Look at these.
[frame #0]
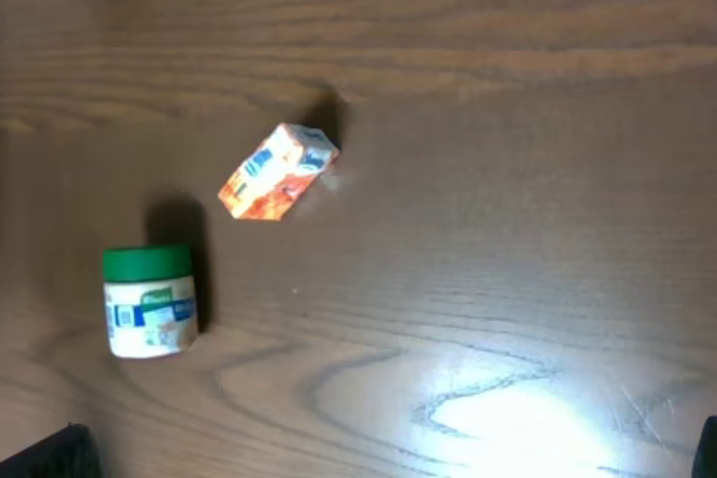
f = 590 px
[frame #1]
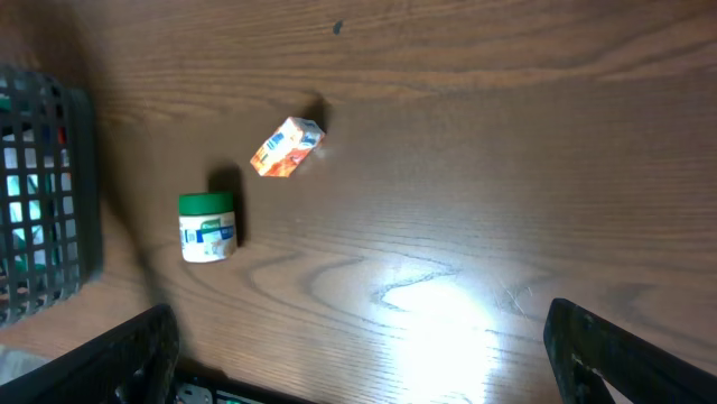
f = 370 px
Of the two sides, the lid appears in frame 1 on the left.
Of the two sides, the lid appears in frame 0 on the left.
